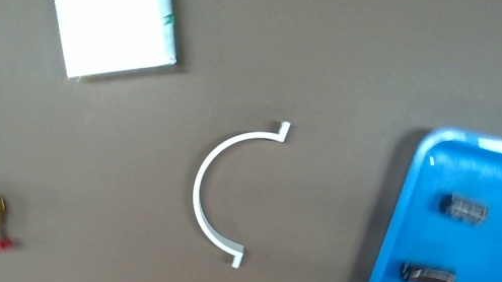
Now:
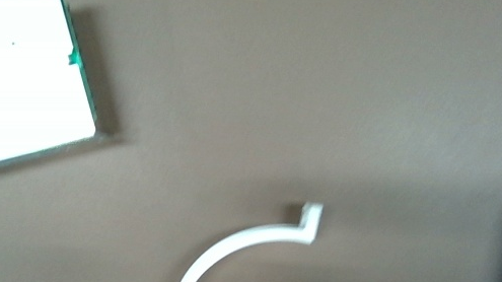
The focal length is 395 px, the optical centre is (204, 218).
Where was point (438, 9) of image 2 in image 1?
[371, 22]
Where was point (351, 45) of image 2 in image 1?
[321, 34]
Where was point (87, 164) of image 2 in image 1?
[161, 82]
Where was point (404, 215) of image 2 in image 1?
[336, 137]
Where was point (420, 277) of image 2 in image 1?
[340, 174]
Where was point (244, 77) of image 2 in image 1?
[259, 44]
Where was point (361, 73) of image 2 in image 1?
[324, 52]
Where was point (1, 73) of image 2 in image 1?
[128, 22]
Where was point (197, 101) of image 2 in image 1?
[230, 54]
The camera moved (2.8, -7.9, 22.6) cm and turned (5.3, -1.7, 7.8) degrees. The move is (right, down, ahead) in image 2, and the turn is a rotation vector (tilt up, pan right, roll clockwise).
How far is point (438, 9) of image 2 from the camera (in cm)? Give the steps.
In image 1: (371, 22)
Lens distortion: small
Corrected for the turn = (371, 22) rotated by (-5.3, 1.7, -7.8) degrees = (352, 43)
Disparity in x = 352 - 438 = -86 px
Pixels from centre = 352 - 204 = 148 px
Depth = (focal length × move right - pixels from centre × move ahead) / disparity = (395 × 2.8 - 148 × 22.6) / (-86) = (1106 - 3344.8) / (-86) = -2238.8 / (-86) = 26.0 cm
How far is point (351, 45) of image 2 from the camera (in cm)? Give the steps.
In image 1: (321, 34)
Lens distortion: small
Corrected for the turn = (321, 34) rotated by (-5.3, 1.7, -7.8) degrees = (306, 61)
Disparity in x = 306 - 351 = -45 px
Pixels from centre = 306 - 204 = 102 px
Depth = (focal length × move right - pixels from centre × move ahead) / disparity = (395 × 2.8 - 102 × 22.6) / (-45) = (1106 - 2305.2) / (-45) = -1199.2 / (-45) = 26.6 cm
